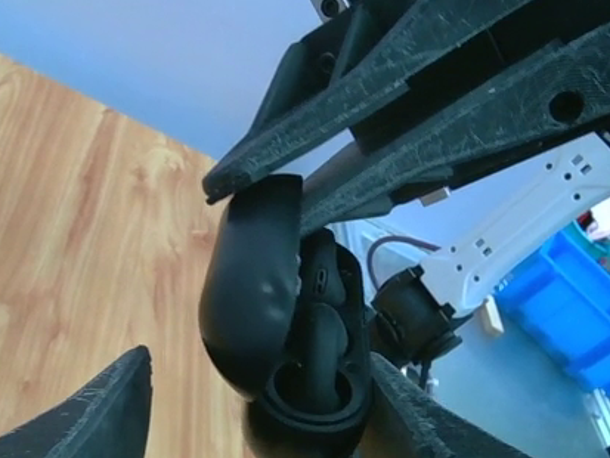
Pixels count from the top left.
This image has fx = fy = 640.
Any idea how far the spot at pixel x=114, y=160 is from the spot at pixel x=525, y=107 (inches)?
Just about 24.4 in.

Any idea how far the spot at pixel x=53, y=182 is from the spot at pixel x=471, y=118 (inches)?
Just about 22.2 in.

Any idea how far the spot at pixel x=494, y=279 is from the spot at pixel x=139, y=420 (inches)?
Just about 21.2 in.

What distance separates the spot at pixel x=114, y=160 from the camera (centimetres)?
About 71.2 cm.

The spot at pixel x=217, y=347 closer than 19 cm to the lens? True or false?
true

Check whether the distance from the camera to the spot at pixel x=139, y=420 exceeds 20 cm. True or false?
false

